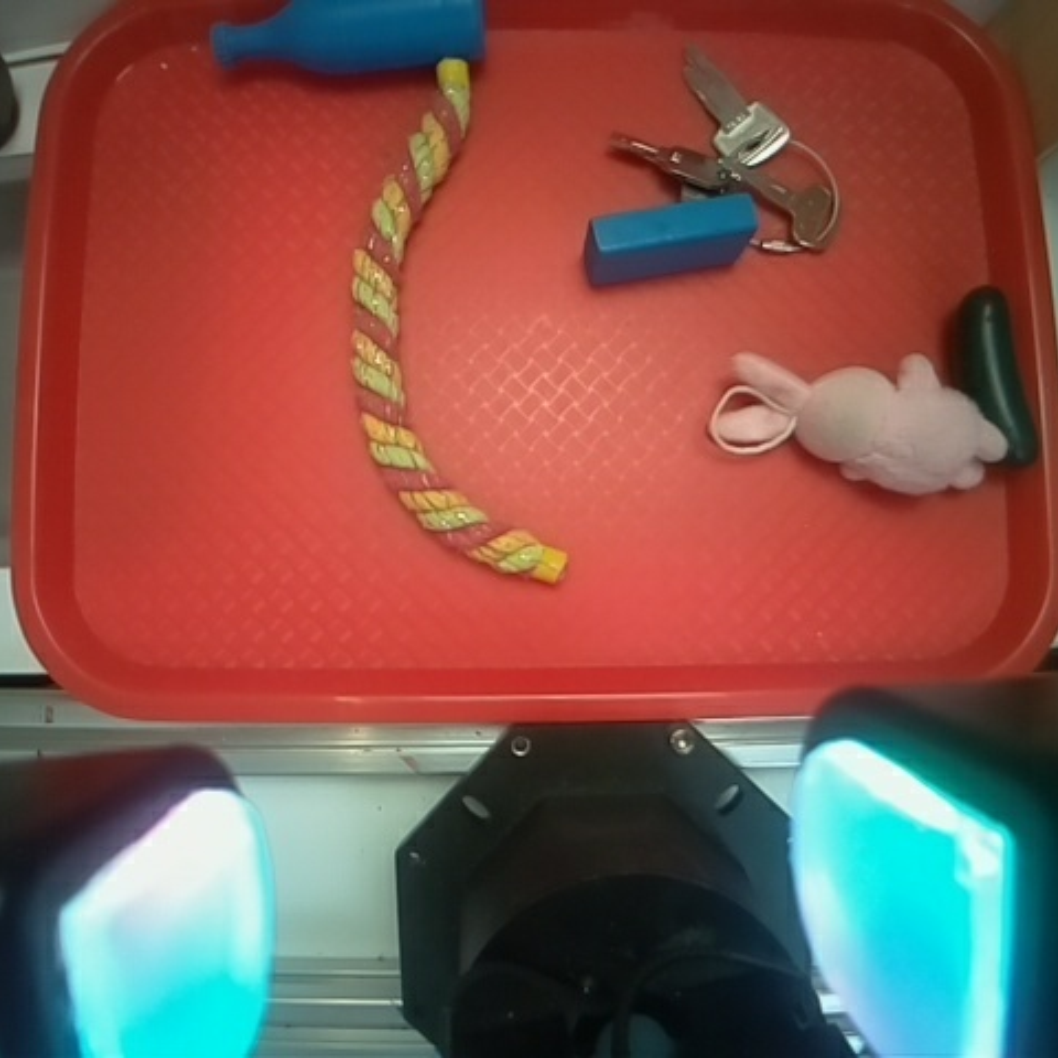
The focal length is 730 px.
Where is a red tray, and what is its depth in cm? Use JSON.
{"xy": [534, 664], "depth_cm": 28.2}
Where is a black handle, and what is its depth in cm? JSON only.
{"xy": [995, 371], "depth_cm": 27.0}
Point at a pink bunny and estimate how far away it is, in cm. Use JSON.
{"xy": [873, 422], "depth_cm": 25.6}
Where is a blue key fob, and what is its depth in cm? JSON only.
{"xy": [668, 241], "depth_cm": 26.2}
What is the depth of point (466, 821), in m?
0.260
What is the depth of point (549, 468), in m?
0.286
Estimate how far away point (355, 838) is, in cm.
28.1
